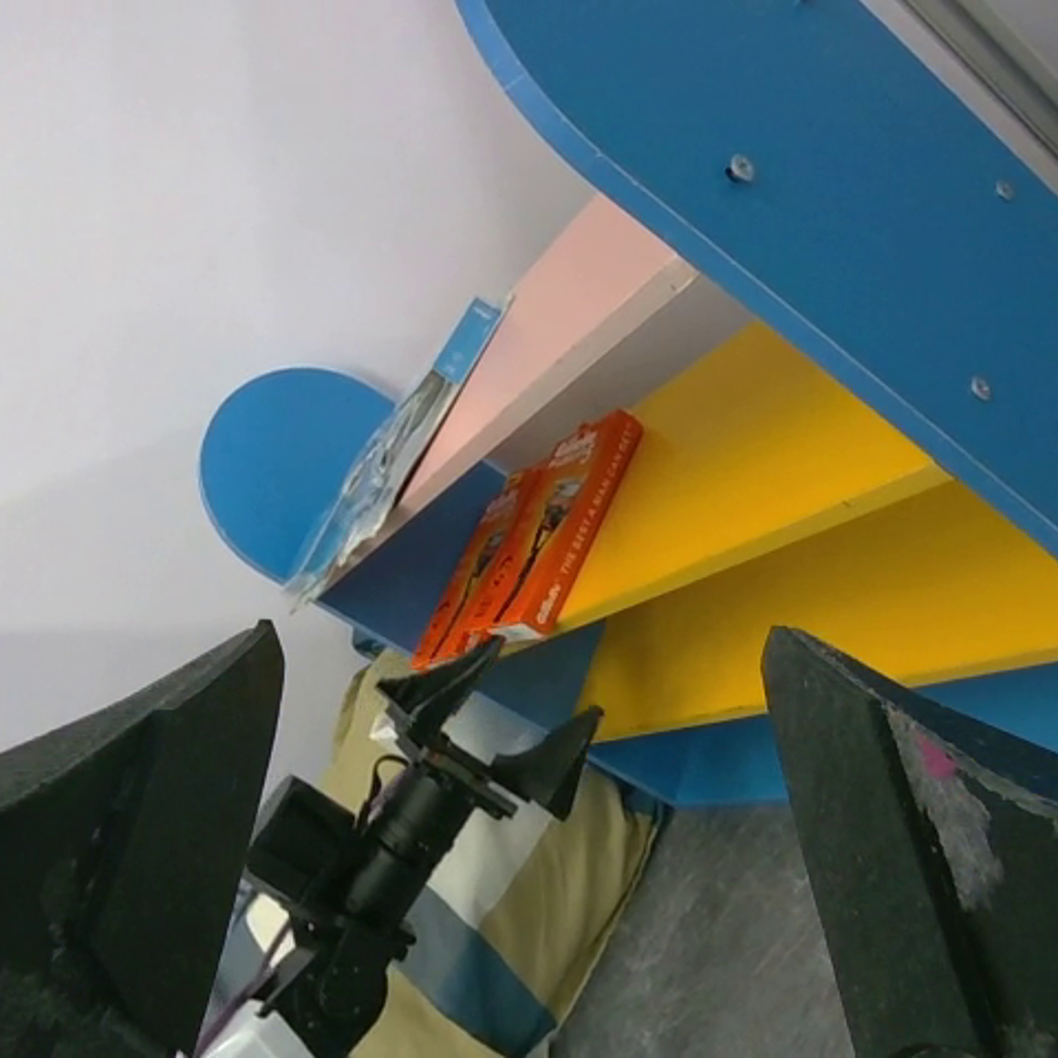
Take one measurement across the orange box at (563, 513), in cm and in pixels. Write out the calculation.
Physical size ≈ 18.1 cm
Opposite edges: (504, 636), (613, 412)
Size in pixels = √((613 − 504)² + (636 − 412)²) = 249 px
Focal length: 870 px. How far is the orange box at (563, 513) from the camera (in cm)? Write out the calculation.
Distance = focal length × physical size ÷ size in pixels = 870 × 18.1 ÷ 249 = 63.2 cm
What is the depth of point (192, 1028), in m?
0.112
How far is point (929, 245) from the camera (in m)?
0.348
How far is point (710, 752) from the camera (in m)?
0.803
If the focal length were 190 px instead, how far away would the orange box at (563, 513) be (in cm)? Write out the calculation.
Distance = focal length × physical size ÷ size in pixels = 190 × 18.1 ÷ 249 = 13.8 cm
